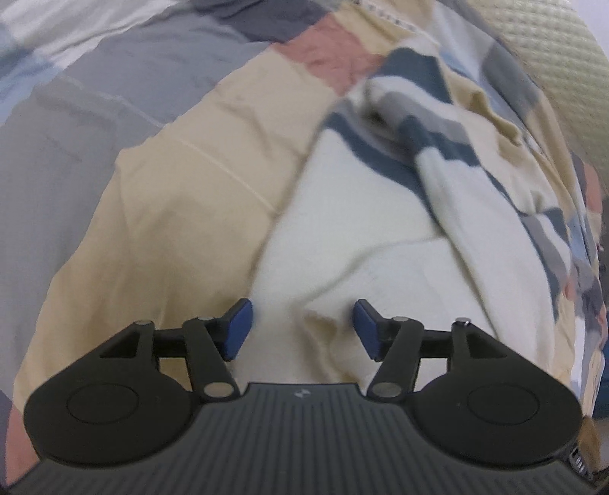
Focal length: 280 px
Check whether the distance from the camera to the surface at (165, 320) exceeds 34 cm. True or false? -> false
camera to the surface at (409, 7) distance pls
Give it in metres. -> Around 0.474 m.
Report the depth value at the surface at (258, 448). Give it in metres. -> The depth is 0.042 m.
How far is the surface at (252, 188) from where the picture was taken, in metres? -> 0.222 m.
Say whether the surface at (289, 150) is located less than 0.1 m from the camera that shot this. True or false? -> false
